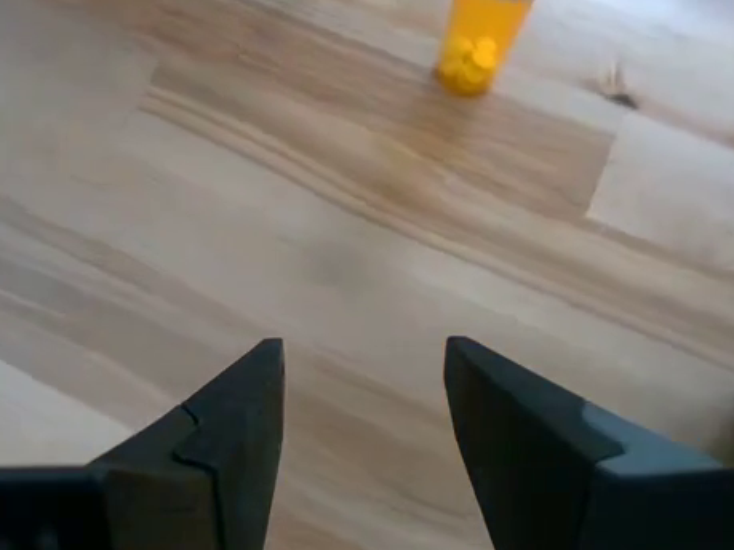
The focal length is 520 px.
Q1. Depth reading at the yellow bottle? Answer in cm. Return JSON.
A1. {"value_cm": 18.0}

Q2. how much do we translate the arm in the plane perpendicular to the gripper's axis to target the yellow bottle
Answer in cm. Return JSON. Use signs: + is right and up.
A2. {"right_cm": 4.2, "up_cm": 5.8}

